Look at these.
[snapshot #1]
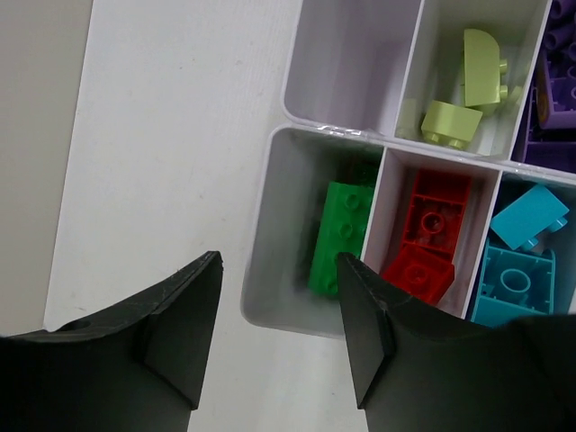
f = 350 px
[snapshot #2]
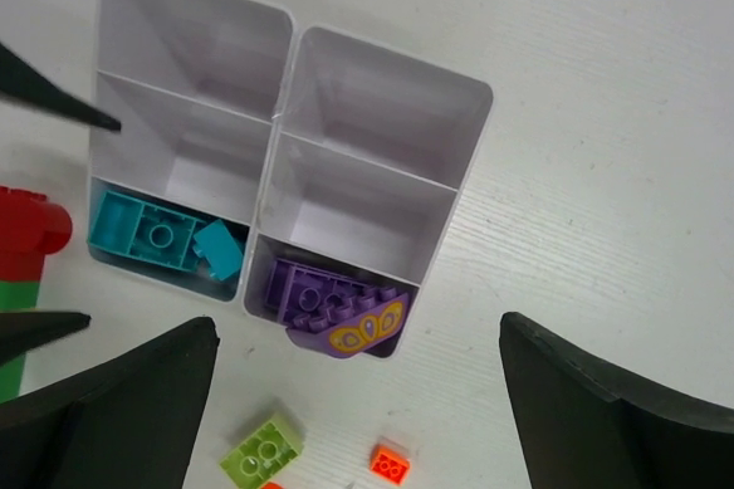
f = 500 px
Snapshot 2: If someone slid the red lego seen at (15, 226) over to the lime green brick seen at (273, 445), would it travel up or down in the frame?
Down
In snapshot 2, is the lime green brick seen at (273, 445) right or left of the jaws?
Left
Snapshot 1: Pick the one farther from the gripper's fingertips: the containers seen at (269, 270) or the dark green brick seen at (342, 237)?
The dark green brick
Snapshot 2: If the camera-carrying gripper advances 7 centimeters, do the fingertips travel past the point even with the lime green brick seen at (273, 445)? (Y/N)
Y
